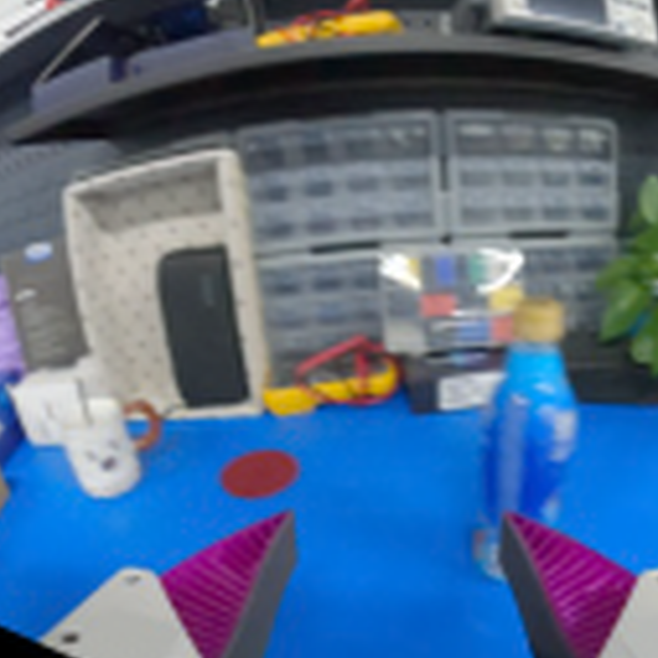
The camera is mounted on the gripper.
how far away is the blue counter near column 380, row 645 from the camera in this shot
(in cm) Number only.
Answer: 28.4
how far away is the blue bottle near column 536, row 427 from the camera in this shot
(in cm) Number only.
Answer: 26.1
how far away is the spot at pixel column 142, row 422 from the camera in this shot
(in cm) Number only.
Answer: 63.2
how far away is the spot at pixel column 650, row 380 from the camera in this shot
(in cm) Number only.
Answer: 49.2
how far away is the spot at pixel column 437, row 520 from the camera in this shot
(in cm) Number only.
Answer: 40.1
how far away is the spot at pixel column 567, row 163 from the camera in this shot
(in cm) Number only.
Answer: 72.7
